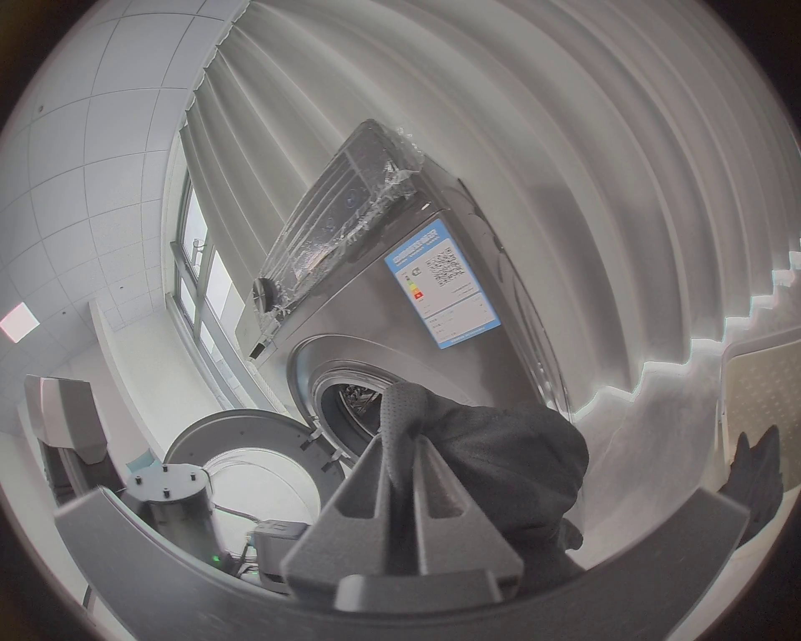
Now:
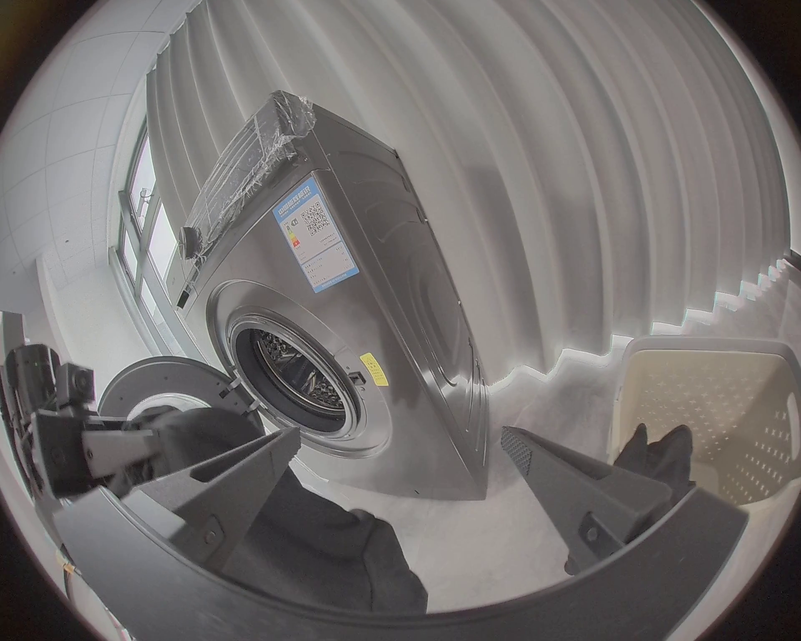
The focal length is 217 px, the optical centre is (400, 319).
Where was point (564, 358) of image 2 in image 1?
[646, 372]
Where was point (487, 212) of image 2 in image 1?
[559, 231]
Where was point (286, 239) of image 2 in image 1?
[404, 291]
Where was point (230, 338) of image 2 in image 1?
[315, 391]
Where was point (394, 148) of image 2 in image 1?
[458, 177]
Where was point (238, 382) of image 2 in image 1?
[319, 433]
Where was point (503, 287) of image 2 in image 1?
[582, 307]
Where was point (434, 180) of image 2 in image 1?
[502, 205]
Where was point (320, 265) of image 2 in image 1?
[449, 319]
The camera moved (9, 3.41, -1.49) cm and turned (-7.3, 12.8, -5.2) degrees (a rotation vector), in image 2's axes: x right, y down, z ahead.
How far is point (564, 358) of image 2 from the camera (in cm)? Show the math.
In image 1: (646, 372)
Lens distortion: too large to triangulate
Estimated depth ≈ 68.6 cm
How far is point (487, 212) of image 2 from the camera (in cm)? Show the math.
In image 1: (559, 231)
Lens distortion: too large to triangulate
Estimated depth ≈ 53.7 cm
